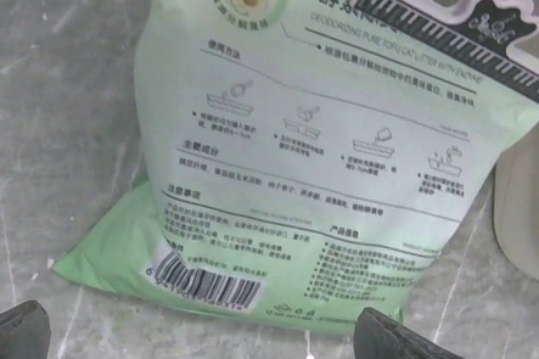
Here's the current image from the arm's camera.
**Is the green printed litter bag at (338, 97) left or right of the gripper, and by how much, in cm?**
right by 6.9

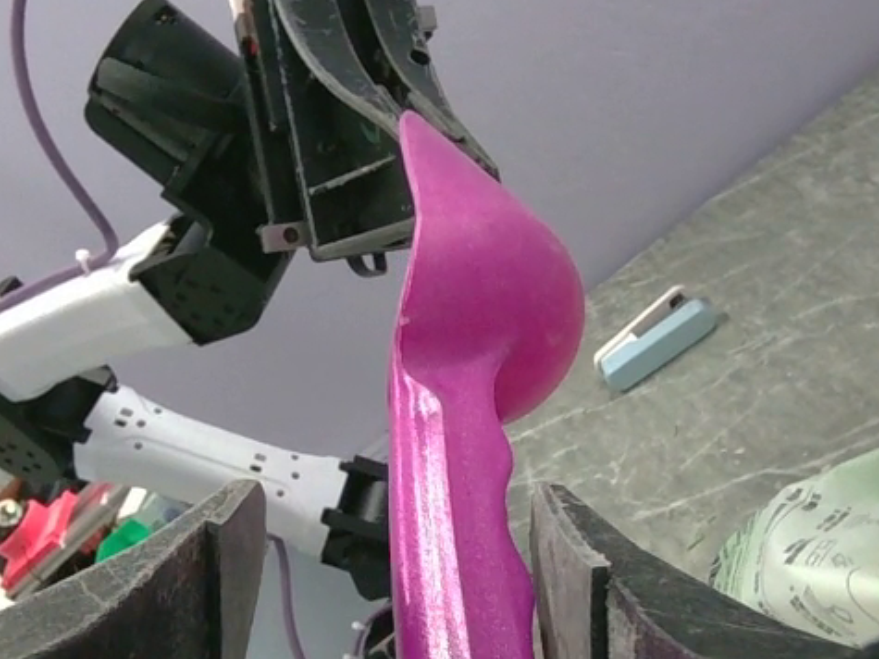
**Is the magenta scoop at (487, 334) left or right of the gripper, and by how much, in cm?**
right by 1.8

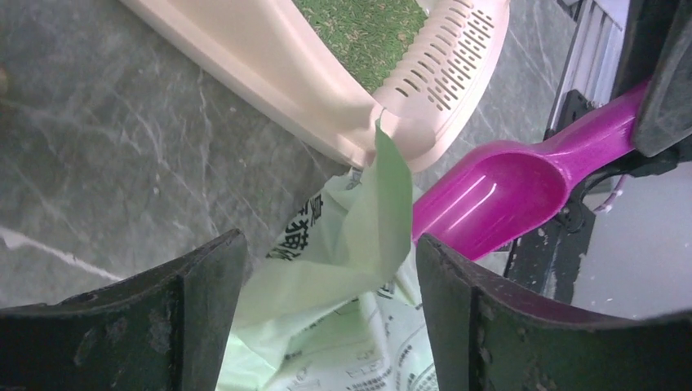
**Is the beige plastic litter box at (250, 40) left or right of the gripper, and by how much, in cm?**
left by 5.5

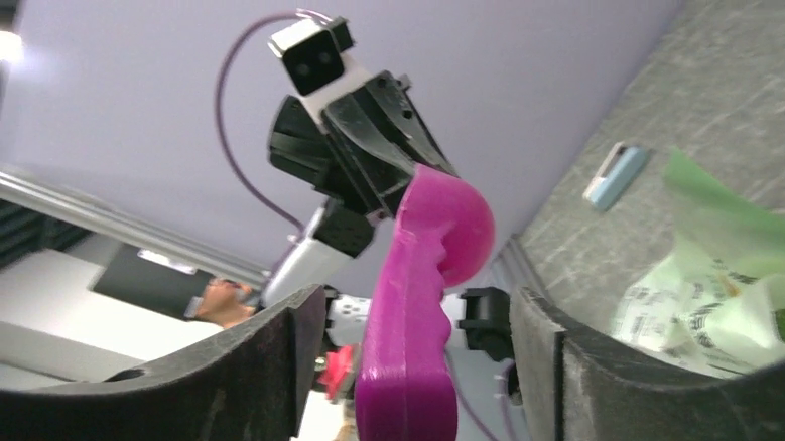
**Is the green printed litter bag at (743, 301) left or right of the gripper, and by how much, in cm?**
right by 18.5

